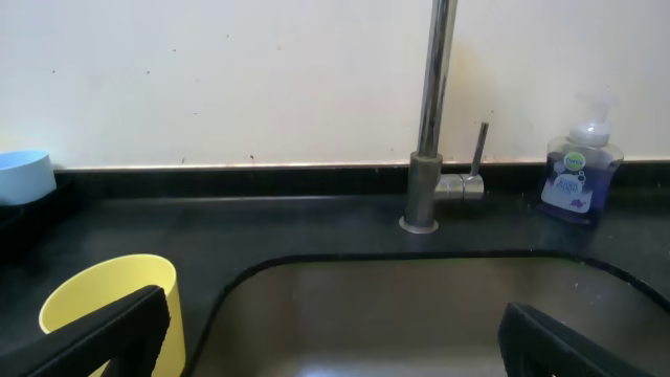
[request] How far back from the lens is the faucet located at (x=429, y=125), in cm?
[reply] 38.5 centimeters
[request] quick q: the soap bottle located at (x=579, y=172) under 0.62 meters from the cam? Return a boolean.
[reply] True
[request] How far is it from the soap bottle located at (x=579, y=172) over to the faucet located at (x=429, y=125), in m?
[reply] 0.219 meters
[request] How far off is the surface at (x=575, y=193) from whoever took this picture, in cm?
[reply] 44.5 centimeters
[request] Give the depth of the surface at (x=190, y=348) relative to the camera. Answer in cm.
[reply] 28.0 centimeters
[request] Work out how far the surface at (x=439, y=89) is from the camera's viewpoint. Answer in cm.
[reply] 37.0 centimeters
